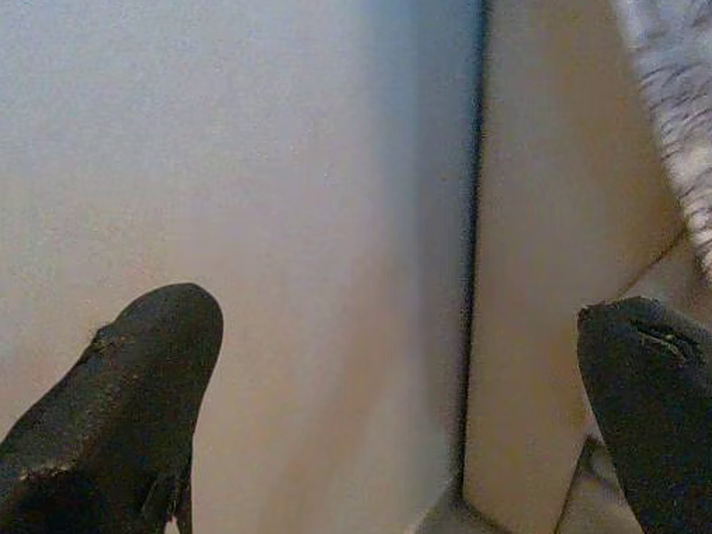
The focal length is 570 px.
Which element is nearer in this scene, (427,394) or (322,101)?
(322,101)

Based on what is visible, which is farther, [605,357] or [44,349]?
[44,349]

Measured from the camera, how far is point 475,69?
424 millimetres

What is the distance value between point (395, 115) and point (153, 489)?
0.331m

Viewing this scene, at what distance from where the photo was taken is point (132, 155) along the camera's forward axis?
238 mm

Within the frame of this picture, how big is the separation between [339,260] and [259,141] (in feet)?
0.390

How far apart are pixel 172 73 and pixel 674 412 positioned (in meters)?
0.226

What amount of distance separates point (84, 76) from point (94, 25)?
1.8 centimetres

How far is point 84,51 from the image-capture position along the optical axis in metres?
0.209

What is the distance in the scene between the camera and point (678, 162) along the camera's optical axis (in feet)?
1.003

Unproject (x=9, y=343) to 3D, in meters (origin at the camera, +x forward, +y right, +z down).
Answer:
(0.226, -0.138, 0.031)

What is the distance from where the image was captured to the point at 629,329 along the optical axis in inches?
3.36

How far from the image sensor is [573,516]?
75.3 cm

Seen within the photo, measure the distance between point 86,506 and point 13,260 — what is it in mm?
188

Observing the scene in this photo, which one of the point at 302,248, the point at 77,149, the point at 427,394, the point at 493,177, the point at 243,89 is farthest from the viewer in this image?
the point at 427,394

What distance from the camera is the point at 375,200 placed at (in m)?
0.393

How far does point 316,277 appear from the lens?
37.5 centimetres

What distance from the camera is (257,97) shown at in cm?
28.0

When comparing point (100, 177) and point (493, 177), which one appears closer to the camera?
point (100, 177)

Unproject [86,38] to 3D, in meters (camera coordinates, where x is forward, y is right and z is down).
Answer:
(0.207, -0.098, -0.082)

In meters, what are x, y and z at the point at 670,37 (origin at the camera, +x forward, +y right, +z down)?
(0.269, 0.146, -0.107)

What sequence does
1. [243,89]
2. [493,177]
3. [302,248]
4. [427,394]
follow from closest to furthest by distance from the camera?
[243,89]
[302,248]
[493,177]
[427,394]

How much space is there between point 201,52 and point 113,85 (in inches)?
1.68
